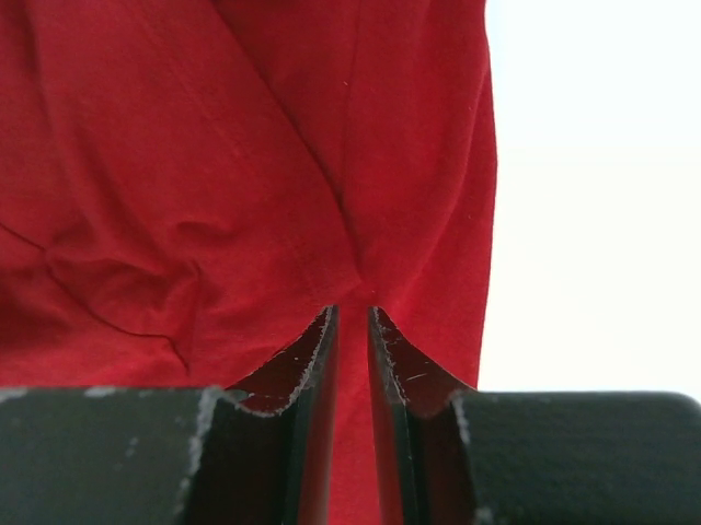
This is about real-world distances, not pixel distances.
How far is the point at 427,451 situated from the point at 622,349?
21.9 centimetres

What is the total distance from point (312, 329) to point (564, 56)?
15.0 centimetres

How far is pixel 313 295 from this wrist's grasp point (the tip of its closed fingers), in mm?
49

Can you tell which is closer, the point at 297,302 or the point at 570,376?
the point at 297,302

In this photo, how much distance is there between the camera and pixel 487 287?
20.1 cm

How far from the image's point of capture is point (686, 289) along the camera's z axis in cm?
20.6

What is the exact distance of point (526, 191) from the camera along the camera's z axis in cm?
19.2

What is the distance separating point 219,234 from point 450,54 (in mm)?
116

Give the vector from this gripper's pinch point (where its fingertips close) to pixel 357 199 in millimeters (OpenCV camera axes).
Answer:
(2, -42, 27)

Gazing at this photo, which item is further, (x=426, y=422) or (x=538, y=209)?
(x=538, y=209)

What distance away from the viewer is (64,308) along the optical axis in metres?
0.193

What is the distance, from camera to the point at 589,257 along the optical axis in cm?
20.2

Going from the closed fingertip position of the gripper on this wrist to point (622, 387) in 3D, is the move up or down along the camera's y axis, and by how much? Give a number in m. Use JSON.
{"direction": "down", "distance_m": 0.053}

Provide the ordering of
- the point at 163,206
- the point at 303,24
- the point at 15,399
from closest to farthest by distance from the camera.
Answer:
the point at 15,399 < the point at 303,24 < the point at 163,206

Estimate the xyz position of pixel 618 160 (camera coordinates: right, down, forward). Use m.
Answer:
(0.115, -0.043, 0.185)

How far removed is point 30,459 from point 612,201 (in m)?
0.218

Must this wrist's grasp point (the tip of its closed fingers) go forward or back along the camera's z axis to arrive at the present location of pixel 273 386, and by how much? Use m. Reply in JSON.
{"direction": "back", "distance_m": 0.072}

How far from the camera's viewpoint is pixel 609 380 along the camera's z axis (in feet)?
0.739

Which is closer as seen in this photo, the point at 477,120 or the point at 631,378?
the point at 477,120

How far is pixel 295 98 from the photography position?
165mm

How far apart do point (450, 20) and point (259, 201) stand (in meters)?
0.100

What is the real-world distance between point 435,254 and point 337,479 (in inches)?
6.13

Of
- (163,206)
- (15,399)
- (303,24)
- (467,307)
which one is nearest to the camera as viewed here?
(15,399)

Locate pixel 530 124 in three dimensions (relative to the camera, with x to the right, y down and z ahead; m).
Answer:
(0.075, -0.058, 0.181)

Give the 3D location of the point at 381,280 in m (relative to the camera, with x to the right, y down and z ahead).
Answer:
(0.011, 0.009, 0.186)

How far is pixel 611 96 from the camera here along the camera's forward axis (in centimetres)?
17.6

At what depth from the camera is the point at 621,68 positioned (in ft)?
0.564
